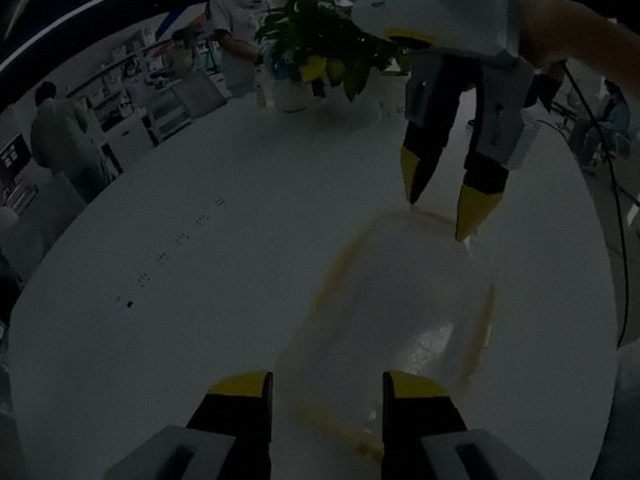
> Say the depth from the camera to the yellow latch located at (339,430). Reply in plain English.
15.9 centimeters.
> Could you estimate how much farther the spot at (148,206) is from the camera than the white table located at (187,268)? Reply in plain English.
Close to 14.8 centimeters.
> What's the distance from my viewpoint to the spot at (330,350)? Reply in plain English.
I'd estimate 20.8 centimeters.
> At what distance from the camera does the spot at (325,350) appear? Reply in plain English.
I'd say 20.9 centimeters.
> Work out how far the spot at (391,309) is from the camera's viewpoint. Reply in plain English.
About 22.5 centimeters.
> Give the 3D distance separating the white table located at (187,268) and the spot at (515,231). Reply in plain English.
It's about 43.0 centimeters.
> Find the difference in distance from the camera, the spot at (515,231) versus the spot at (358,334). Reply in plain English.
About 4.6 centimeters.
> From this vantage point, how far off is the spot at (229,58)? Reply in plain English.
Roughly 95.3 centimeters from the viewpoint.
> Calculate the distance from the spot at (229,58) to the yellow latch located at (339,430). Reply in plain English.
137.9 centimeters or so.
